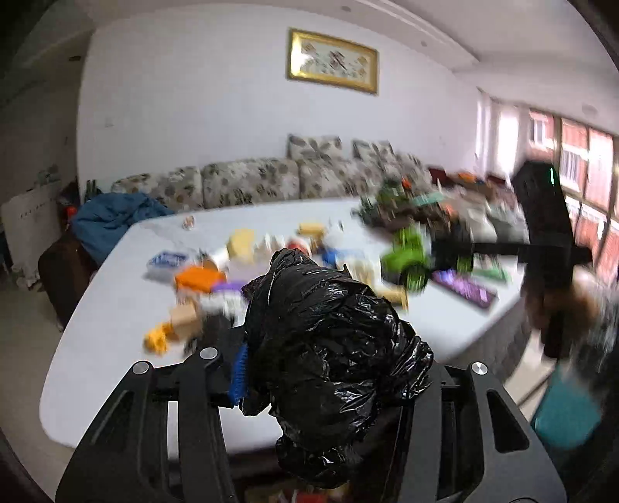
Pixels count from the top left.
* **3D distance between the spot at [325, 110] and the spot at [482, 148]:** 2.60 metres
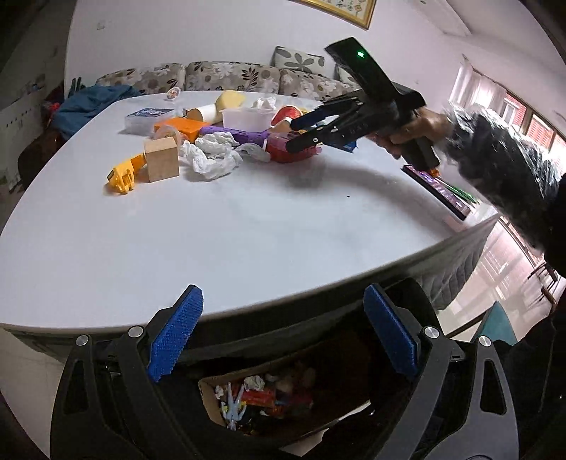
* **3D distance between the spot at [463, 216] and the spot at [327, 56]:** 1.99 metres
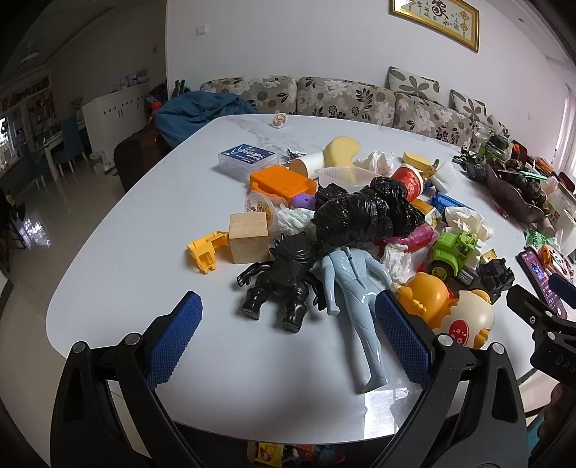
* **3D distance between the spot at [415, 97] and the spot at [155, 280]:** 1.88 metres
